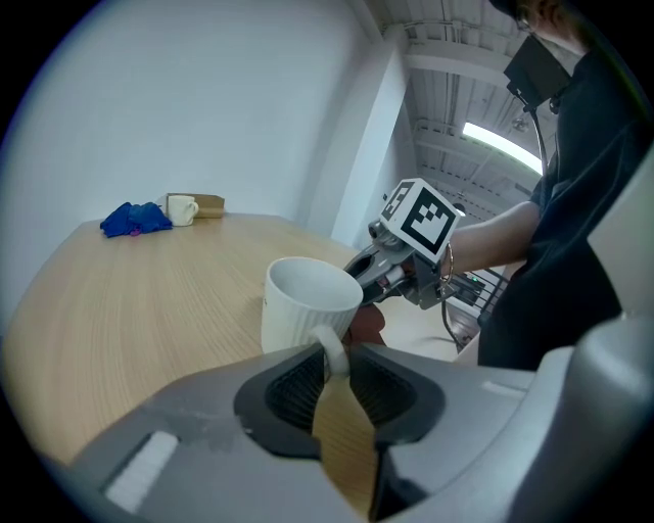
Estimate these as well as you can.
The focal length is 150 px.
Of pixel 243,308 and pixel 291,139, the one with the larger depth is pixel 291,139.
Along the camera's viewing axis, pixel 264,287 is 261 millimeters out.
The range from the camera to pixel 245,294 is 229 millimeters.
The z-distance from the camera to pixel 419,244 is 139 millimeters.
Measured from the camera, the farther of pixel 361,333 and pixel 376,132 is pixel 376,132.
As the crow flies, pixel 264,287 to pixel 419,244 is 247 millimeters.
